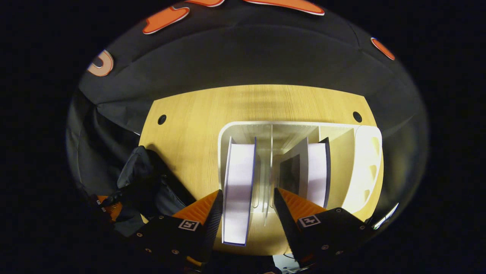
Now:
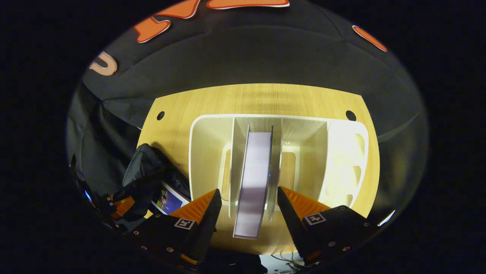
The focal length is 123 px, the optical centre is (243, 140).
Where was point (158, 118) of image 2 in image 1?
[159, 123]
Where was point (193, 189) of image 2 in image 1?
hidden
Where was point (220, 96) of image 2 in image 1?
[230, 97]
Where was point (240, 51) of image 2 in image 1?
[259, 51]
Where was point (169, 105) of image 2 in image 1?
[172, 108]
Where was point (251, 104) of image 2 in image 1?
[265, 106]
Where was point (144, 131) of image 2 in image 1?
[144, 137]
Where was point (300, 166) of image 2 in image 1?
hidden
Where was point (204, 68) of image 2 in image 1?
[215, 67]
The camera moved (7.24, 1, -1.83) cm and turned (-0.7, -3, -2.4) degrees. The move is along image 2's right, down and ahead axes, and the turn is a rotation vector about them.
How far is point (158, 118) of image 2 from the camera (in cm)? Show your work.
Match in image 1: (159, 123)
Lens distortion: too large to triangulate
Estimated depth ≈ 51.0 cm
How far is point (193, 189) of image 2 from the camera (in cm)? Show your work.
Match in image 1: hidden, so can't triangulate
Estimated depth ≈ 22.7 cm
